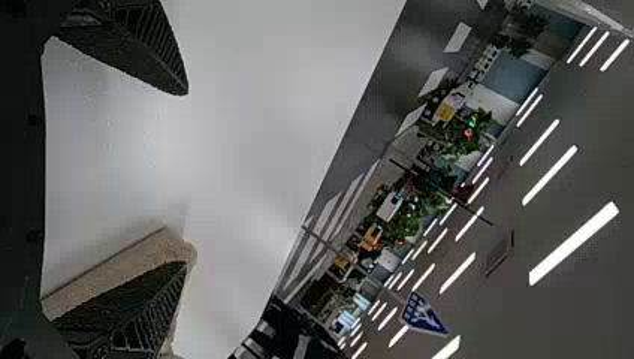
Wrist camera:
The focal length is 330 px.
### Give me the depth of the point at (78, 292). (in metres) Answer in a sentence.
The estimated depth of the point at (78, 292) from the camera is 0.237 m.

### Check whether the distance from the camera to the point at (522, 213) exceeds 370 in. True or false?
false

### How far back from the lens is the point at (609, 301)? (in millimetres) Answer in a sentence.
Measured from the camera, the point at (609, 301) is 2631 mm away.

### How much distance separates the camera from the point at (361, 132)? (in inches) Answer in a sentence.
Relative to the camera, the point at (361, 132) sits at a depth of 161.0 in.

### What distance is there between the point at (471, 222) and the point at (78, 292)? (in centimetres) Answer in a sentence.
Taking depth into account, the point at (471, 222) and the point at (78, 292) are 768.0 cm apart.

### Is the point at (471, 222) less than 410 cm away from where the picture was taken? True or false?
false

